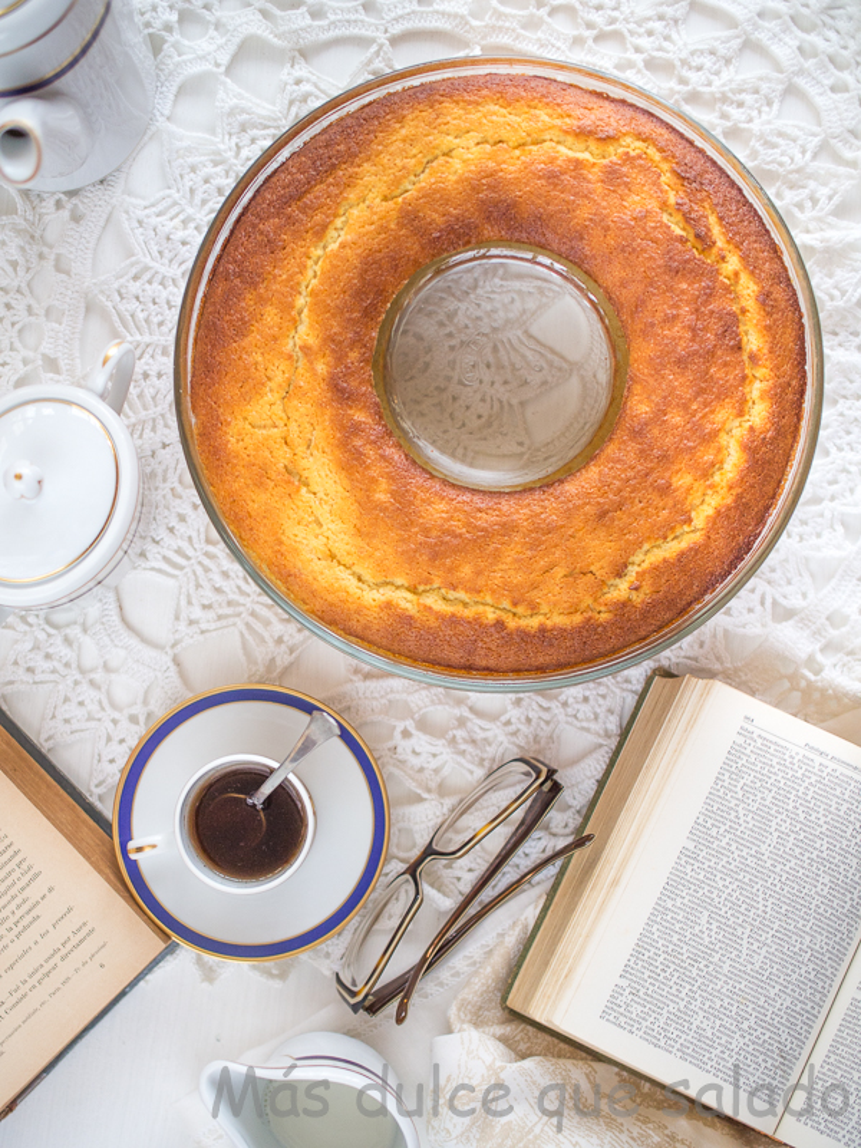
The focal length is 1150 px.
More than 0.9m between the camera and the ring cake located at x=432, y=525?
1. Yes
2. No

2

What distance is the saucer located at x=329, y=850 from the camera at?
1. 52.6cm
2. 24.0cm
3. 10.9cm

1

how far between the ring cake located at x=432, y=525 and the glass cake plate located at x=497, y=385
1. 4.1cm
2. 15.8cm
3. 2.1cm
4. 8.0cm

4

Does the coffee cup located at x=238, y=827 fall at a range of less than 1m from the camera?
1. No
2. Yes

2

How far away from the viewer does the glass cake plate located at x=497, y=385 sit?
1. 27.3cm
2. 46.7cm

2

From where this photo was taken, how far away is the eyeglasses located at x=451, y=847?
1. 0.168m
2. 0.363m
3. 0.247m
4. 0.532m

4

